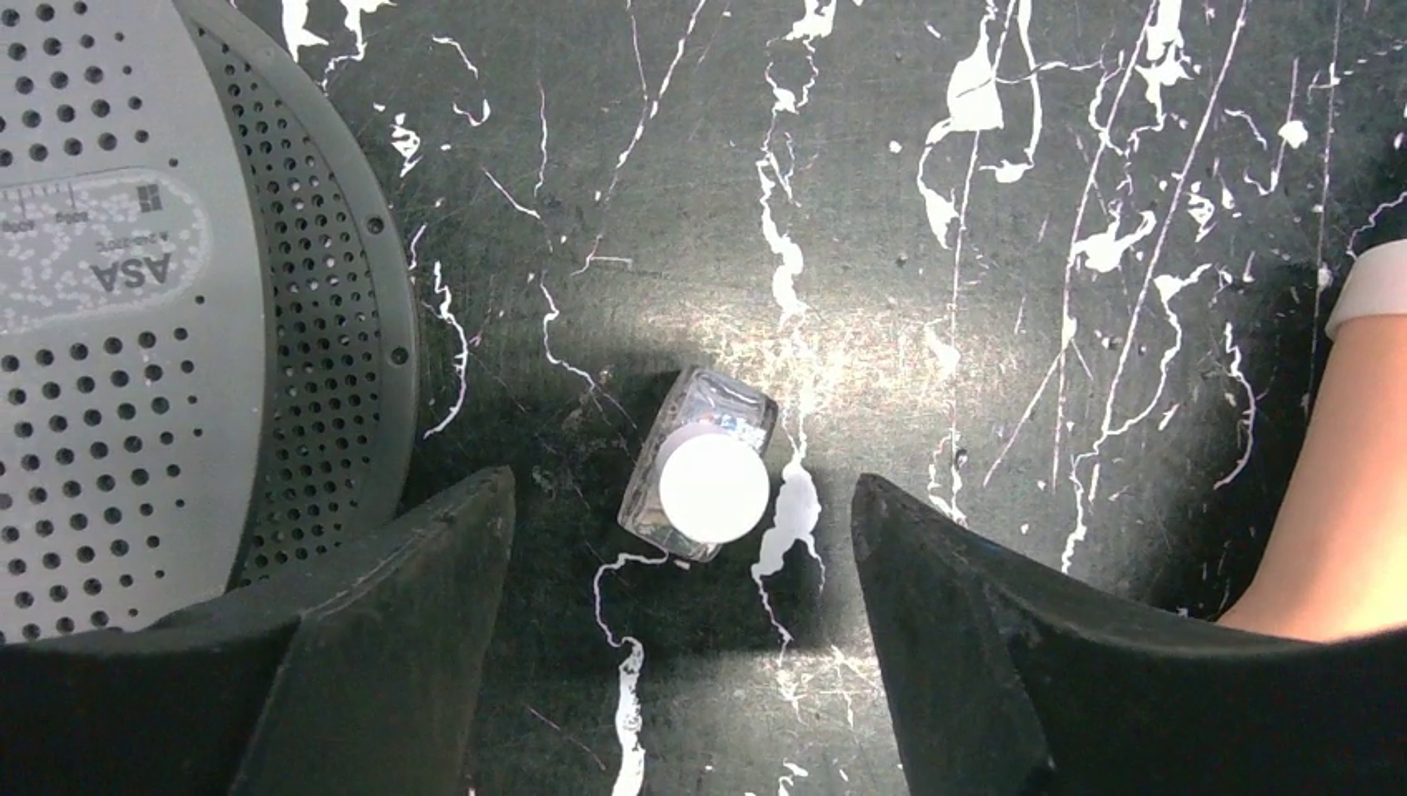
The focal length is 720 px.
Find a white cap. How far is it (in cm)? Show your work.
Pixel: (715, 488)
Endpoints: (714, 427), (714, 543)
Span in the image = 543 - 427 = 116 px
True span ≈ 1.6 cm
Distance = focal length * true span / span in the image = 720 * 1.6 / 116 = 9.9 cm
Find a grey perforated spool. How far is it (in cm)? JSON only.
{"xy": [339, 440], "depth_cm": 16.2}
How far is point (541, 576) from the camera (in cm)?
16.8
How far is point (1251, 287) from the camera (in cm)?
17.4
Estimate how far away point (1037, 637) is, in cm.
7.2
